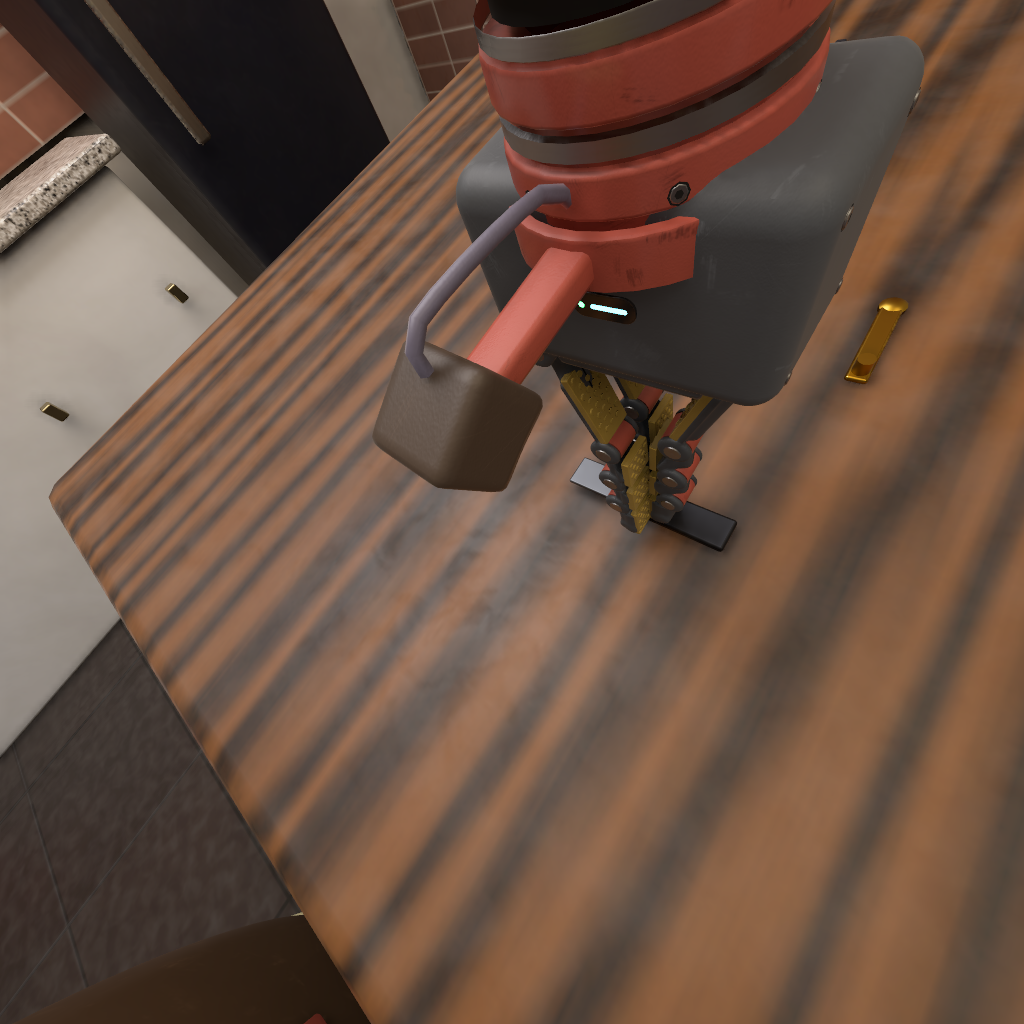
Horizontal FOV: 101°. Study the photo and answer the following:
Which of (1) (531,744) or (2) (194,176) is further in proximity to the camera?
(2) (194,176)

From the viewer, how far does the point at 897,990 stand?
0.534ft

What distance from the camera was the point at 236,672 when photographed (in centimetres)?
32.4

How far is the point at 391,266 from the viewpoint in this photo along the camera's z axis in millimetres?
517

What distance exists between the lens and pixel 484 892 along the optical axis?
0.710ft

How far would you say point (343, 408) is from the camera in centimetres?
42.5

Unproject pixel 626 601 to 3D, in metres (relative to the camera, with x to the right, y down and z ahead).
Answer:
(0.071, 0.055, 0.257)

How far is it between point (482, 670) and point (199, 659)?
249 mm

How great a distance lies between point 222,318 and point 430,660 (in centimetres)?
61.2

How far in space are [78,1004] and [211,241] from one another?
1880 mm

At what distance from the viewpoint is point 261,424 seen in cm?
45.7

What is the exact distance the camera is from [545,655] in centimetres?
25.8

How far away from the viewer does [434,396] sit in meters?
0.077

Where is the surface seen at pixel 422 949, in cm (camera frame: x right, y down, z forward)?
(-4.6, 22.4, 21.4)

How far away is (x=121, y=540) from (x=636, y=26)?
0.587 metres

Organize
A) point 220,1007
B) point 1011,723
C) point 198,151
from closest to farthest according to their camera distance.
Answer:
point 1011,723 → point 220,1007 → point 198,151

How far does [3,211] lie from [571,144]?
1697 mm

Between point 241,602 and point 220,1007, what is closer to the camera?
point 220,1007

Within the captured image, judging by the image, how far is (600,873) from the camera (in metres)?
0.205

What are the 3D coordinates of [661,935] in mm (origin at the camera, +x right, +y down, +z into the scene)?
(68, 192, 189)

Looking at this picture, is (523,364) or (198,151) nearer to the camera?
(523,364)

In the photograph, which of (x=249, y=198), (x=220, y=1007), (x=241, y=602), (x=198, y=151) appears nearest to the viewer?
(x=220, y=1007)

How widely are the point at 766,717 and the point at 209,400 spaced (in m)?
0.632
